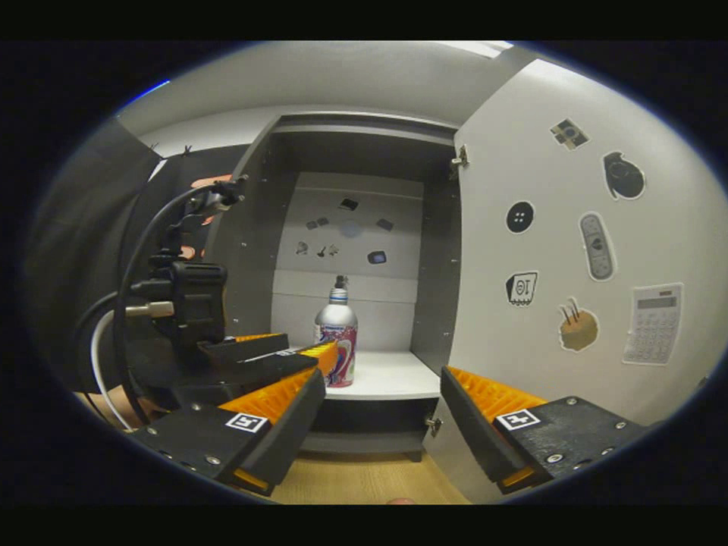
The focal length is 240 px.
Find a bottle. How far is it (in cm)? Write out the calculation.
Location: (333, 328)
Edge pixels: (314, 329), (356, 332)
Size in pixels = sqrt((356 - 314)^2 + (332 - 329)^2) = 42 px
True size ≈ 6.5 cm
Distance = focal length * true size / size in pixels = 240 * 6.5 / 42 = 37.1 cm
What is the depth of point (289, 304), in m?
0.566
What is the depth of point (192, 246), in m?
0.679
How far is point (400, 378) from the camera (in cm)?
41.5
